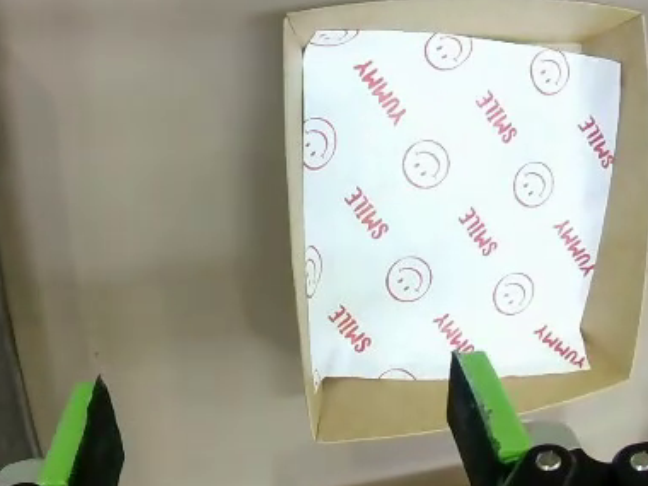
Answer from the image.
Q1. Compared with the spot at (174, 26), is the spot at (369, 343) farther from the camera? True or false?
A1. true

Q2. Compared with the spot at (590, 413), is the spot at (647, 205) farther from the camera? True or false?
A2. false

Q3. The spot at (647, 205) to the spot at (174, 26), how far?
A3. 192 millimetres

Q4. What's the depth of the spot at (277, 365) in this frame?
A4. 233 millimetres

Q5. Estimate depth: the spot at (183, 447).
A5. 236 millimetres

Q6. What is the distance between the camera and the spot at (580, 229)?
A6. 240 millimetres

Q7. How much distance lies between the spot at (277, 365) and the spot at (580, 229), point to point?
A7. 134 millimetres

